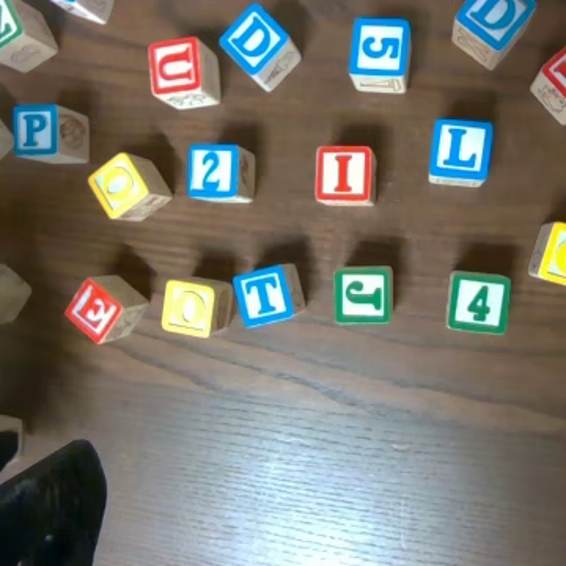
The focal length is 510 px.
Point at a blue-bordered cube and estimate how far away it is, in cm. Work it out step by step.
Location: (382, 33)
Endpoints: (352, 53), (410, 57)
Size in pixels = sqrt((410 - 352)^2 + (57 - 53)^2) = 58 px
True size ≈ 3.1 cm
Depth = focal length * true size / size in pixels = 510 * 3.1 / 58 = 27.3 cm
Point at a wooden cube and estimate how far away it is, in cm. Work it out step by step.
Location: (109, 305)
Endpoints: (81, 288), (131, 329)
Size in pixels = sqrt((131 - 81)^2 + (329 - 288)^2) = 65 px
True size ≈ 3.9 cm
Depth = focal length * true size / size in pixels = 510 * 3.9 / 65 = 30.6 cm
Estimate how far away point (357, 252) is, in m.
0.308
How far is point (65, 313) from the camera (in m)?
0.342
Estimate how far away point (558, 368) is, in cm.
29.4
